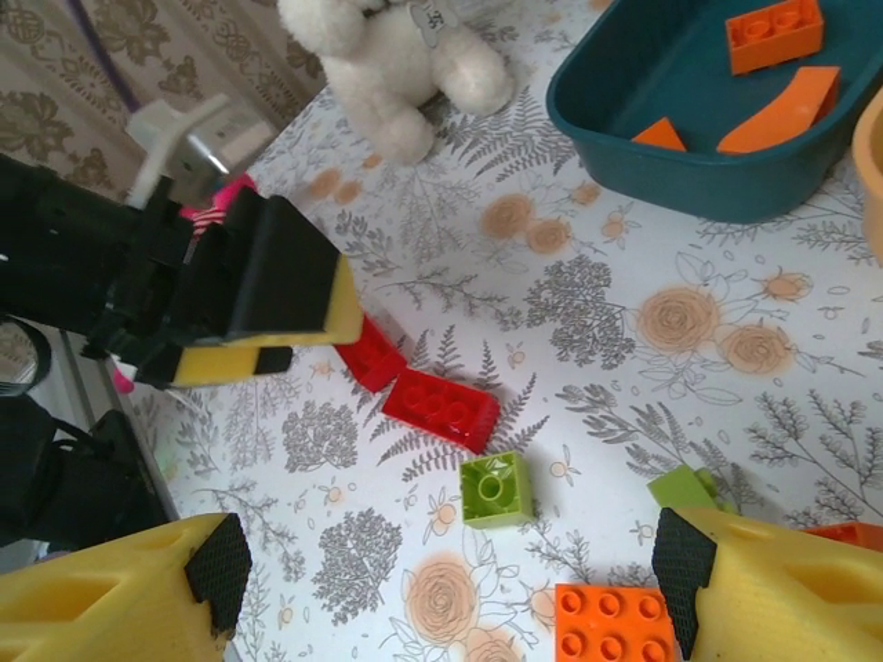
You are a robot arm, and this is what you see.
Give me the width of the small green brick @ (494,482), please. (Unit: centimeters) Answer in a sentence.
Answer: The estimated width of the small green brick @ (494,482) is 3.6 cm.
The plush toy @ (391,54) is how far from the camera? (Unit: centimeters) Answer in a sentence.
Answer: The distance between the camera and the plush toy @ (391,54) comes out to 41.0 cm.
What is the depth value of the small green brick @ (494,482)? (Unit: centimeters) Answer in a sentence.
Answer: The z-distance from the camera to the small green brick @ (494,482) is 27.7 cm.
